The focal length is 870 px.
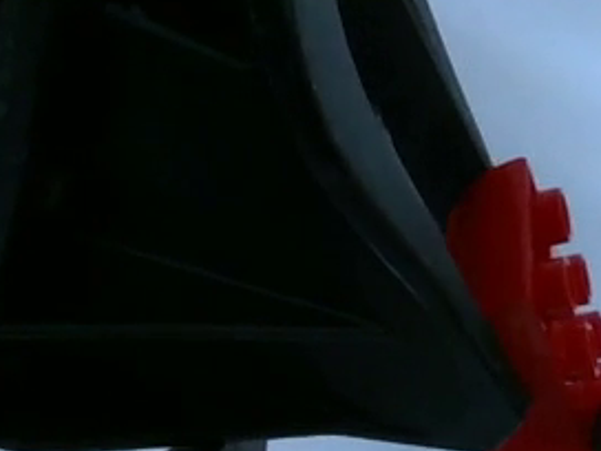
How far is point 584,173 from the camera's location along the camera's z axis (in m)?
0.314

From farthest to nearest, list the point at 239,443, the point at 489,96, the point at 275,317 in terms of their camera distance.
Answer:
the point at 489,96
the point at 239,443
the point at 275,317

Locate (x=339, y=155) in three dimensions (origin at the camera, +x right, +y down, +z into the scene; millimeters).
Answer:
(4, -6, 84)

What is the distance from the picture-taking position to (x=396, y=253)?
0.099m

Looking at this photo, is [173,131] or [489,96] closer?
[173,131]

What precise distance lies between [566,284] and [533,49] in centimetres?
21.1

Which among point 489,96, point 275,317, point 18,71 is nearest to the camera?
point 18,71

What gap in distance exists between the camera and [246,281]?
10.4cm

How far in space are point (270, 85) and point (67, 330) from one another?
0.039m

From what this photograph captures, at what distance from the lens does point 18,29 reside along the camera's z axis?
6.9 cm

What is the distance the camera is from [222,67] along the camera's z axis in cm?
8.2

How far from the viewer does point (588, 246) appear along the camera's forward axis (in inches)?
12.34

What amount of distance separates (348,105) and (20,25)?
31mm

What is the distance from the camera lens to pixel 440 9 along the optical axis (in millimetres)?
338

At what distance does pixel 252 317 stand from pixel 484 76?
0.248 m

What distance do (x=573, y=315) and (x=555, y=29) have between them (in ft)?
0.694

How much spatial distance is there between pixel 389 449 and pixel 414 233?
0.264 metres

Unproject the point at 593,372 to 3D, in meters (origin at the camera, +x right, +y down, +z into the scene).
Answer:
(0.047, 0.024, 0.135)

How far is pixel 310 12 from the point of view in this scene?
0.076m

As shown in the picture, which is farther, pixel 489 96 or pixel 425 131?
pixel 489 96

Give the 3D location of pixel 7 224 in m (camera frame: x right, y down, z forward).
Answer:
(-0.026, 0.000, 0.083)

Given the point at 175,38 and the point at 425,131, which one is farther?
the point at 425,131

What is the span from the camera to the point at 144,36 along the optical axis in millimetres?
80
